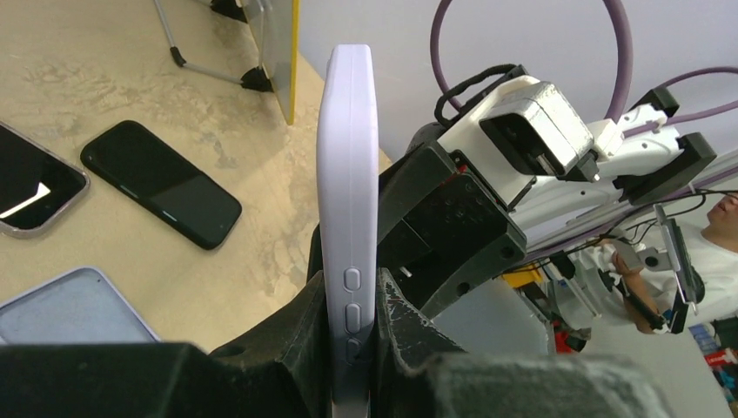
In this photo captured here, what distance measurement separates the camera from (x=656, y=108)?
0.391m

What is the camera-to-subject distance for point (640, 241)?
851 millimetres

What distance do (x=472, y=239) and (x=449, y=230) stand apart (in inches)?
0.58

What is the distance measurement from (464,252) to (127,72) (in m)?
0.431

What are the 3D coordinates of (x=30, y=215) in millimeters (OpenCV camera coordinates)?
(-266, 2, 286)

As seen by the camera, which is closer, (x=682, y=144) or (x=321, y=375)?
(x=321, y=375)

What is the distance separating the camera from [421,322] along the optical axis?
0.292ft

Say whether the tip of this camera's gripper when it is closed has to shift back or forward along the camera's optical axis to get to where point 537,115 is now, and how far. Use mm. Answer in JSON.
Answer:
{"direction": "forward", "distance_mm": 26}

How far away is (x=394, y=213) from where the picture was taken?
203mm

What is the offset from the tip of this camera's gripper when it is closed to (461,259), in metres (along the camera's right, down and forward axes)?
(0.058, 0.002, 0.069)

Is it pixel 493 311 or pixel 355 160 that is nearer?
pixel 355 160

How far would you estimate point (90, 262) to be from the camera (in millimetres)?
310

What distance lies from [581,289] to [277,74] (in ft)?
4.497

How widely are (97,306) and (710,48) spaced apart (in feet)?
2.831

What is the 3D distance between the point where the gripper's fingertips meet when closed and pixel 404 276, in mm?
97

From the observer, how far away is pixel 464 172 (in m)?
0.210

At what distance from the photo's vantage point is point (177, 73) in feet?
1.560

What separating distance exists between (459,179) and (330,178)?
14.5 centimetres

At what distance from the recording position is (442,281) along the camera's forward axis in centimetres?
21.5

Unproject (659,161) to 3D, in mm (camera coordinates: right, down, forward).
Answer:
(292, -52, 380)

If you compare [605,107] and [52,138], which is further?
[605,107]

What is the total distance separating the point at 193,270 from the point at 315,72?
0.499 m

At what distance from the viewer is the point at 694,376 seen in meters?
2.488

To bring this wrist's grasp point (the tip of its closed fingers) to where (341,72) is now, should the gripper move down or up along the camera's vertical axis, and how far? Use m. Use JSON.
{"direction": "up", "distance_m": 0.057}

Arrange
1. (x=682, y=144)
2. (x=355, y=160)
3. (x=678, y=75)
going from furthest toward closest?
(x=678, y=75)
(x=682, y=144)
(x=355, y=160)

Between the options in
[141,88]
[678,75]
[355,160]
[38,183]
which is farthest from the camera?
[678,75]

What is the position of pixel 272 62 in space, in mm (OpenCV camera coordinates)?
(-140, -207, 512)
